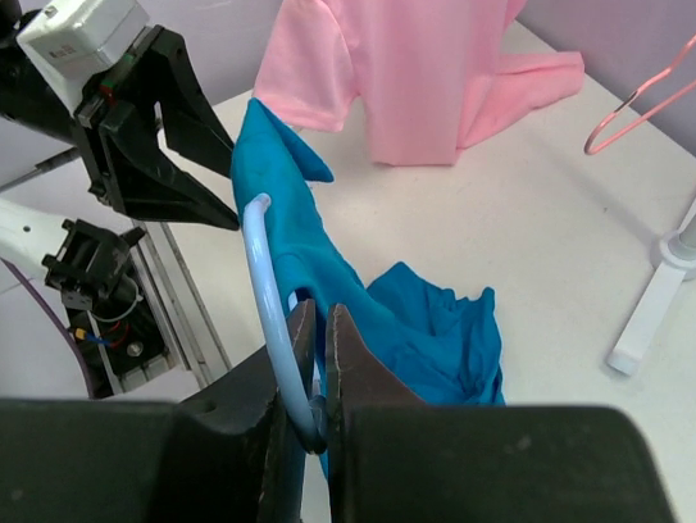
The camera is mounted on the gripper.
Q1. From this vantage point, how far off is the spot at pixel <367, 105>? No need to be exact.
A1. roughly 57 cm

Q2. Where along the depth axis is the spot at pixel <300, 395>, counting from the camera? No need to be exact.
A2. roughly 8 cm

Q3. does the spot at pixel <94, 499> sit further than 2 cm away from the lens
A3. yes

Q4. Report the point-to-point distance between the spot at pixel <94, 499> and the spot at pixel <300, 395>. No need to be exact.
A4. roughly 5 cm

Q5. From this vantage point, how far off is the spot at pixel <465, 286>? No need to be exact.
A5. roughly 64 cm

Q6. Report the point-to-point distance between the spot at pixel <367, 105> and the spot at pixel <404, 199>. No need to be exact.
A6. roughly 18 cm

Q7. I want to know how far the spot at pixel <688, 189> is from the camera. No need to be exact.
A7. roughly 68 cm

